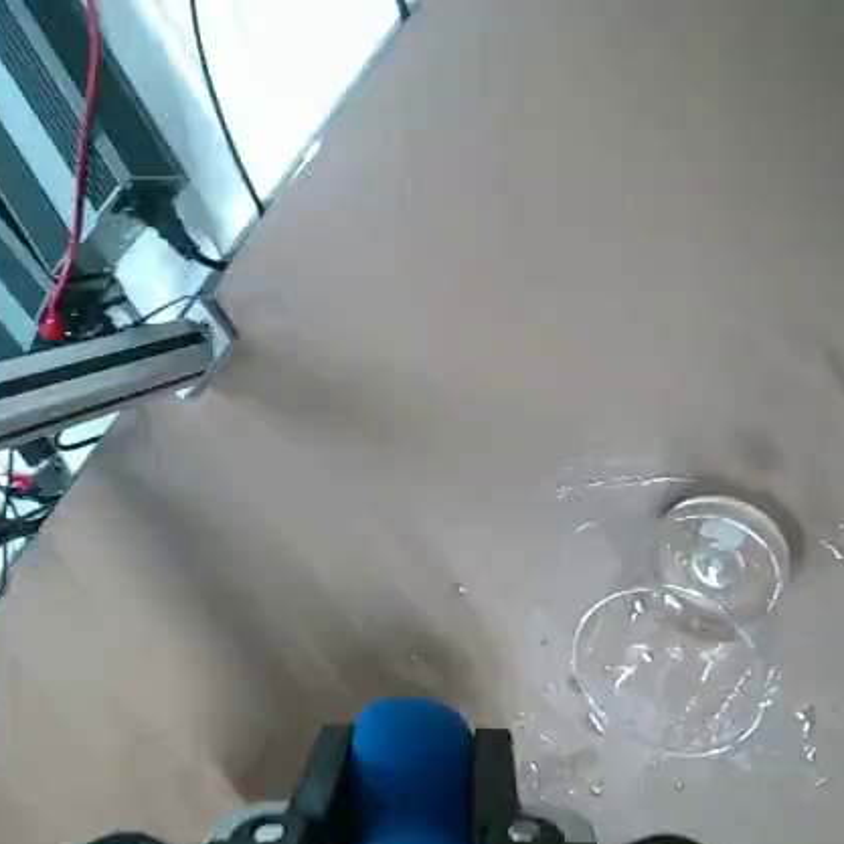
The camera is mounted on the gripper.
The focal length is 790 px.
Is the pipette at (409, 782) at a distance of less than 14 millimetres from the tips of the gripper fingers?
No.
